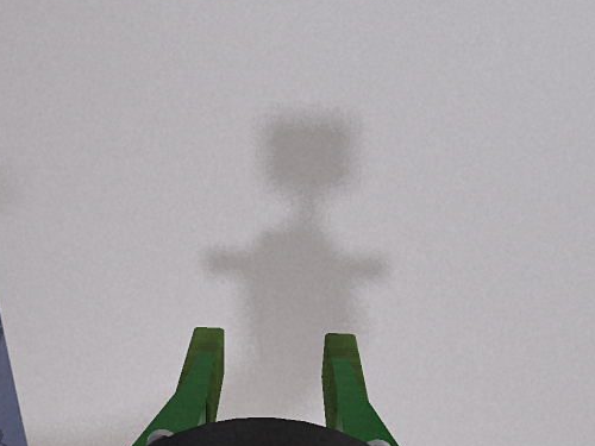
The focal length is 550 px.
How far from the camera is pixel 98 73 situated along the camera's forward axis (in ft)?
1.176

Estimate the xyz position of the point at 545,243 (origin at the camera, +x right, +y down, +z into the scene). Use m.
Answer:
(0.182, 0.015, 0.413)

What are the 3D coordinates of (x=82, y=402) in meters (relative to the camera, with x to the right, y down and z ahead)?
(-0.181, 0.152, 0.456)

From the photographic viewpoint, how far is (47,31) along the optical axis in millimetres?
348

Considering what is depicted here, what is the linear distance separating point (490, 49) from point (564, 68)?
5.1 cm

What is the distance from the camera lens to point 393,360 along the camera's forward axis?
44.8 centimetres

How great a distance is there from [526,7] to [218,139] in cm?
21.3

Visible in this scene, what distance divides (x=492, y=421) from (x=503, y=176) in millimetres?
217

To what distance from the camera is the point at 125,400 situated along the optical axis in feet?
1.496

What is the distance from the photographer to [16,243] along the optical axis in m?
0.401

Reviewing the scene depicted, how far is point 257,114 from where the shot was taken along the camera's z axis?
372 millimetres

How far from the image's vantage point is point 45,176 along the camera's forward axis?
0.383 meters

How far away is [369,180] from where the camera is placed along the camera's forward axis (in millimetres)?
391

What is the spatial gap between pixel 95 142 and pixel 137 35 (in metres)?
0.078

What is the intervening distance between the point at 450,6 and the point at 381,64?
0.053 meters

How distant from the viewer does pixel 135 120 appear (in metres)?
0.371

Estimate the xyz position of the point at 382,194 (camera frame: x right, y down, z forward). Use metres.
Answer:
(0.060, -0.020, 0.395)
